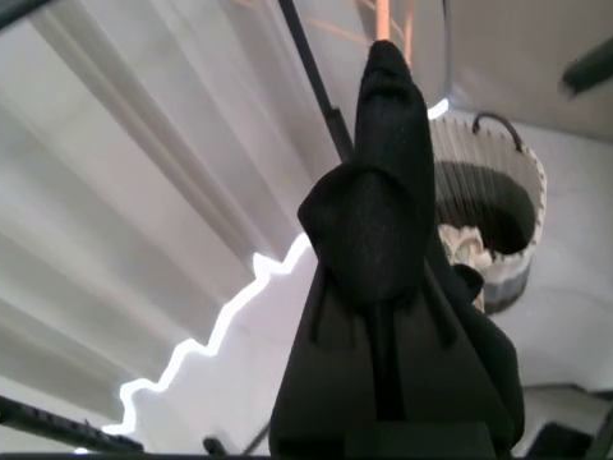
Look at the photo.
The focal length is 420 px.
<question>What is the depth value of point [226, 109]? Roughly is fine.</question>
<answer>109cm</answer>
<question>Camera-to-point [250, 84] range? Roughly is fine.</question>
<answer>110cm</answer>
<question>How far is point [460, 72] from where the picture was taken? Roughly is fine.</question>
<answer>170cm</answer>
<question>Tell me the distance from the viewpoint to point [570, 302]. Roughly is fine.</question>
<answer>114cm</answer>
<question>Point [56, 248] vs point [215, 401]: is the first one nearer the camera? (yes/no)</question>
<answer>yes</answer>
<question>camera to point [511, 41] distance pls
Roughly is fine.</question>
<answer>147cm</answer>
